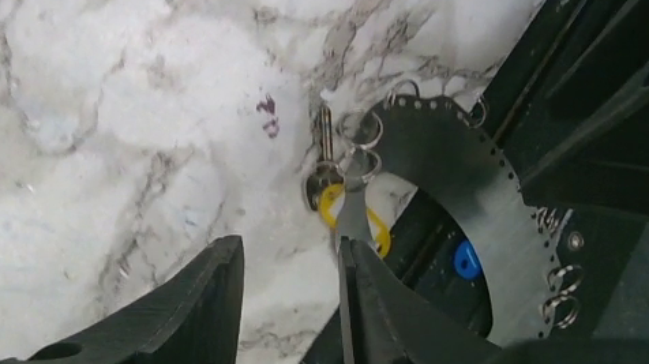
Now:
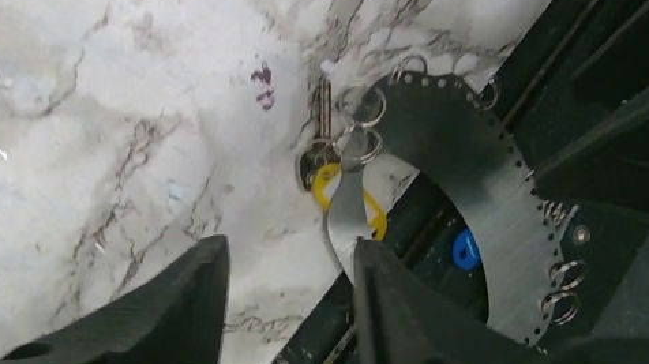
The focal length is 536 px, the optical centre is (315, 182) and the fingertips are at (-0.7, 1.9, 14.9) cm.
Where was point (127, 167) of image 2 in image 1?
[146, 196]
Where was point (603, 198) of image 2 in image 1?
[585, 200]
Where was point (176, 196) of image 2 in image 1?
[192, 222]
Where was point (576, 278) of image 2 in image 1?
[573, 282]
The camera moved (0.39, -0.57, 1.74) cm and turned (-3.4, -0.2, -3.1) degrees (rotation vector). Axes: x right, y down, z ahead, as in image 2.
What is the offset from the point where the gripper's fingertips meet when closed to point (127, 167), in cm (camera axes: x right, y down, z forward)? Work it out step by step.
In image 1: (146, 196)
Lens distortion: small
Without the rotation = (146, 196) rotated by (3.4, 0.2, 3.1) degrees = (148, 155)
Shift in x = 148 − 127 = 21 px
Pixels from centre = 148 − 315 = -167 px
Depth = (focal length × move right − pixels from centre × move ahead) ÷ shift = (536 × 0.39 − (-167) × 1.74) ÷ 21 = (209.04 − (-290.58)) ÷ 21 = 499.62 ÷ 21 = 23.8 cm
Right of the camera = (x − centre x) × depth ÷ focal length = (127 − 315) × 23.8 ÷ 536 = -8.3 cm
Down from the camera = (y − centre y) × depth ÷ focal length = (167 − 182) × 23.8 ÷ 536 = -0.7 cm
From the fingertips = (right, down, depth) − fingertips = (-8.3, -0.7, 23.8) − (-0.7, 1.9, 14.9) = (-7.6, -2.6, 8.9) cm
Would closing now pinch that exact spot? no
